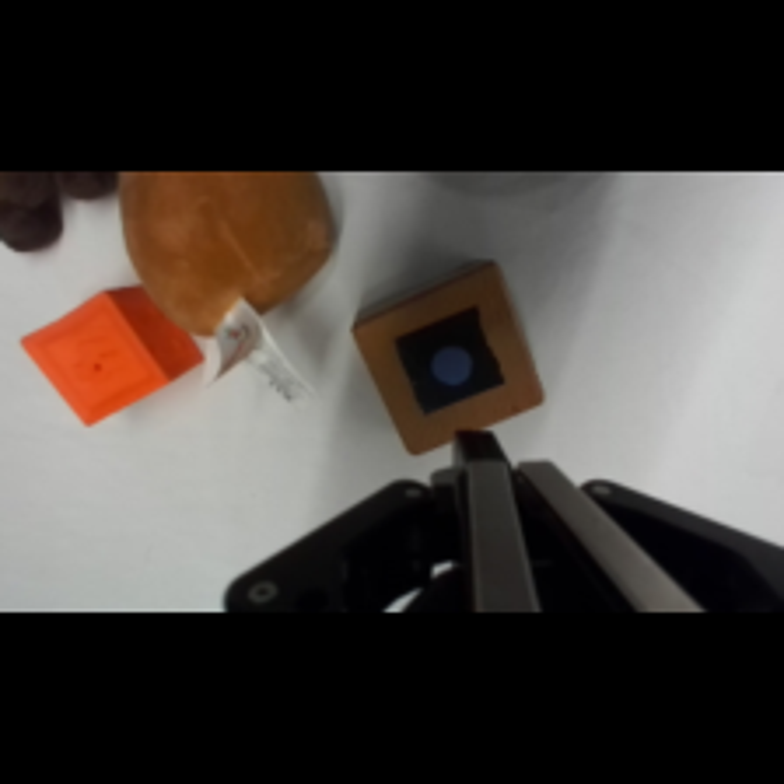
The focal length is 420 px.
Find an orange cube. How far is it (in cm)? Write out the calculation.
Pixel: (110, 355)
Opposite edges: (84, 302), (140, 398)
Apparent size = √((140 − 84)² + (398 − 302)²) = 111 px
True size ≈ 5.6 cm
Distance from the camera = focal length × true size ÷ apparent size = 420 × 5.6 ÷ 111 = 21.2 cm
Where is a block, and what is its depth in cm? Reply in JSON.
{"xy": [449, 358], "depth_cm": 24.2}
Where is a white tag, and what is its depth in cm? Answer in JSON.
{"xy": [264, 355], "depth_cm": 20.5}
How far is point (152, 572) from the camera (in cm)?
32.9
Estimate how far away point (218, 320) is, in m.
0.205
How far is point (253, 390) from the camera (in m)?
0.286
